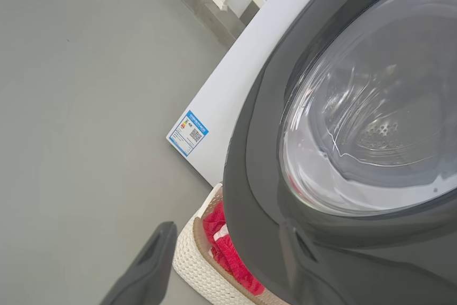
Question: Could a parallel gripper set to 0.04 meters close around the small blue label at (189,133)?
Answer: No.

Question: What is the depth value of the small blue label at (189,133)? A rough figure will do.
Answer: 0.65 meters.

